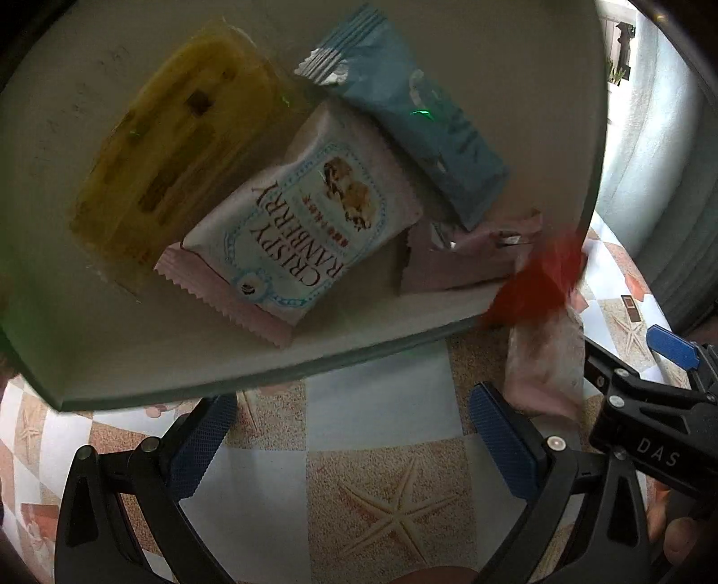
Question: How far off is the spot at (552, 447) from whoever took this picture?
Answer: ~5.8 centimetres.

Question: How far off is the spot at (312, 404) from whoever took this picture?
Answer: ~10.9 centimetres.

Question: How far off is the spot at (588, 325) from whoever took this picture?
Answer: ~12.9 centimetres.

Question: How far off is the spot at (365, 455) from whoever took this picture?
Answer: ~9.7 centimetres.

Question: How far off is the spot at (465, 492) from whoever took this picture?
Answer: ~8.5 centimetres.

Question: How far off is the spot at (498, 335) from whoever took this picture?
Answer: ~12.7 centimetres.

